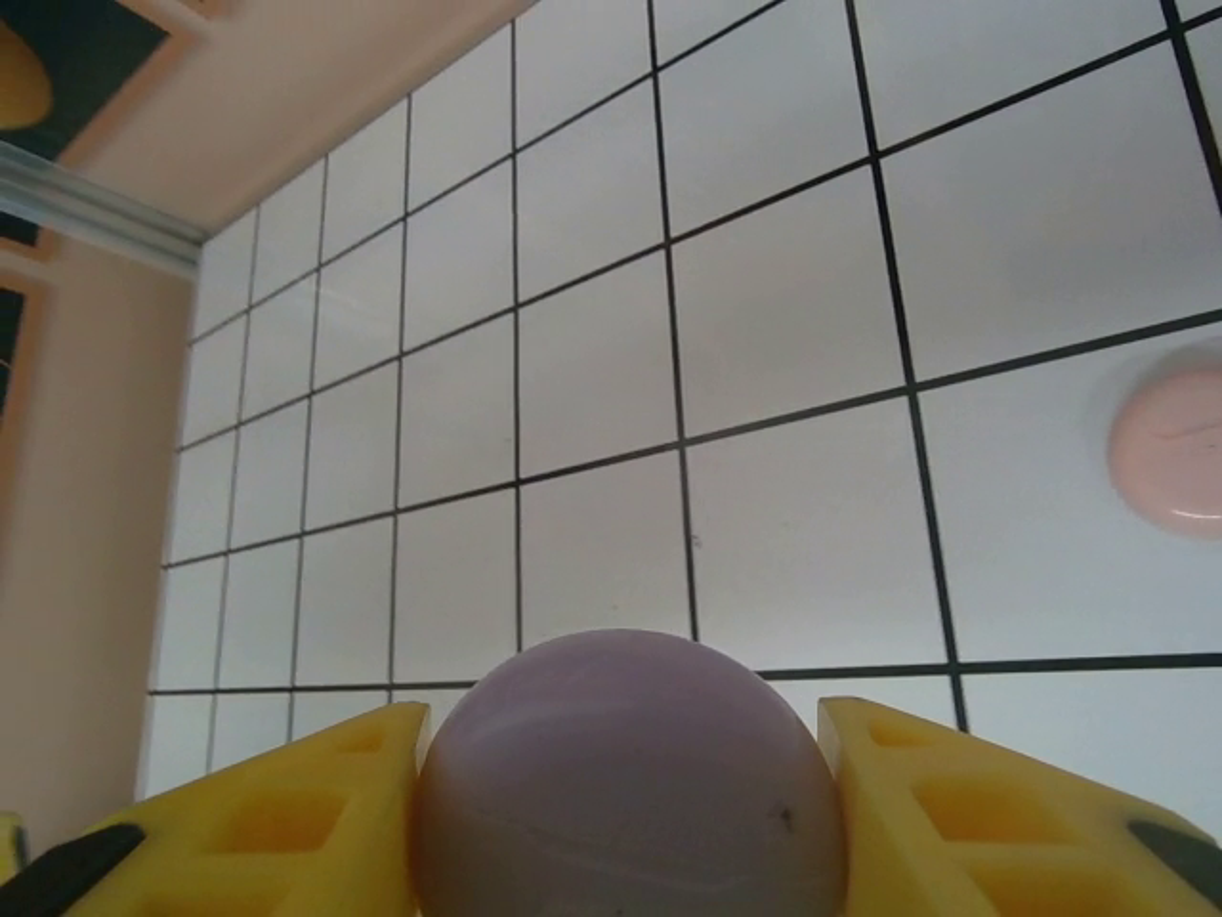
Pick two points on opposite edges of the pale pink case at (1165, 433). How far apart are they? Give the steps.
Physical span ≈ 4.3 cm
Edge pixels: (1165, 379), (1165, 526)
Apparent span = 526 - 379 = 147 px
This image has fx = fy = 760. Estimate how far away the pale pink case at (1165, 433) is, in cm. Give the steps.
Depth = focal length · physical span / apparent span = 760 · 4.3 / 147 = 22.2 cm
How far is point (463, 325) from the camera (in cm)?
44.3
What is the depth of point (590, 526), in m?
0.358
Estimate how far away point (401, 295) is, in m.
0.487
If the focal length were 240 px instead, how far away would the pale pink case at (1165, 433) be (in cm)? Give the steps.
Depth = focal length · physical span / apparent span = 240 · 4.3 / 147 = 7.0 cm
